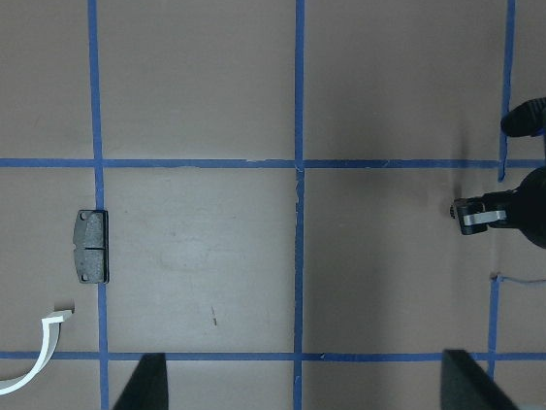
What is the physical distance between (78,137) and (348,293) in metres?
0.375

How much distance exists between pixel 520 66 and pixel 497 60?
0.028 meters

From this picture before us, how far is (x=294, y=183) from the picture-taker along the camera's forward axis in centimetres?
53.9

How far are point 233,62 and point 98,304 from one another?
1.097 feet

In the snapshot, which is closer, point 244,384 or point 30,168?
point 30,168

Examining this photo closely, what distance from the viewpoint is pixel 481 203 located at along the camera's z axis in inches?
17.74

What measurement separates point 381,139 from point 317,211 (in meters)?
0.114

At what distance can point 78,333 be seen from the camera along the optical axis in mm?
554

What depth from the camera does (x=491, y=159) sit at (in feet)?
1.772

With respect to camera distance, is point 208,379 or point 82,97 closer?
point 82,97

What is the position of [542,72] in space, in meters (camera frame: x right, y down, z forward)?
(0.317, -0.156, 0.530)

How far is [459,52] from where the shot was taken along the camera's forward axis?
0.525 meters

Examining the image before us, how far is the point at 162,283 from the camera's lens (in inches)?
21.63

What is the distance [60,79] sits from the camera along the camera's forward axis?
0.519 meters

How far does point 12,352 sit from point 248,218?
339mm

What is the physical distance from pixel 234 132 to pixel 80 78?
0.189 meters

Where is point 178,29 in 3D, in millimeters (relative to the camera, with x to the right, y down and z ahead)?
(-109, -202, 516)

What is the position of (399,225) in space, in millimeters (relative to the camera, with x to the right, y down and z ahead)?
(152, 25, 547)

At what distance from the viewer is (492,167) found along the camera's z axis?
0.541 meters

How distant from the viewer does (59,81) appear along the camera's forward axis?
52.0cm
